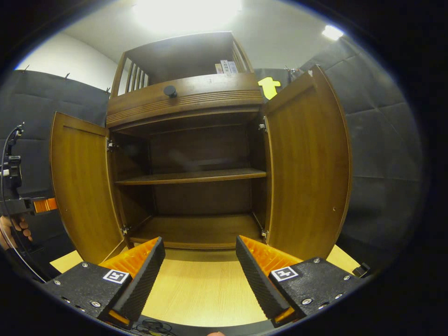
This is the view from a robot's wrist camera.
### How far from the camera would you say the round knob seen at [170, 90] is?
The camera's distance to the round knob seen at [170, 90] comes out to 37.6 centimeters.

### Out of the spot at pixel [122, 159] and the spot at pixel [203, 103], which is closer in?
Checking the spot at pixel [122, 159] against the spot at pixel [203, 103], the one with less depth is the spot at pixel [203, 103].

### If you measured from the camera, would the spot at pixel [179, 62] or the spot at pixel [202, 276] be closer?
Comparing the spot at pixel [179, 62] and the spot at pixel [202, 276], the smaller distance from the camera belongs to the spot at pixel [202, 276].

### Give me the range from the camera to the spot at pixel [204, 280].
The distance from the camera to the spot at pixel [204, 280] is 36.2 centimeters.

### Give me the depth of the spot at pixel [168, 194].
The camera sees the spot at pixel [168, 194] at a depth of 80.6 centimeters.

